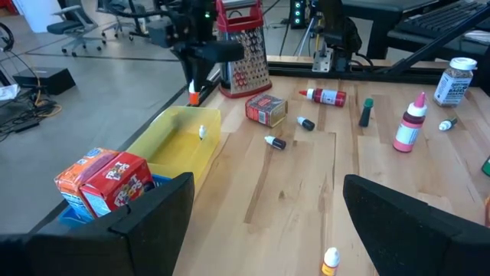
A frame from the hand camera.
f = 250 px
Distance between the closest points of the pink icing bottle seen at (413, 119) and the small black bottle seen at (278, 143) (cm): 17.8 cm
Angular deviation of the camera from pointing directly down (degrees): 48 degrees
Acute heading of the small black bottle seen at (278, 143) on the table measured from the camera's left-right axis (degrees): 37 degrees
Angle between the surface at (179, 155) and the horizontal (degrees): 0 degrees
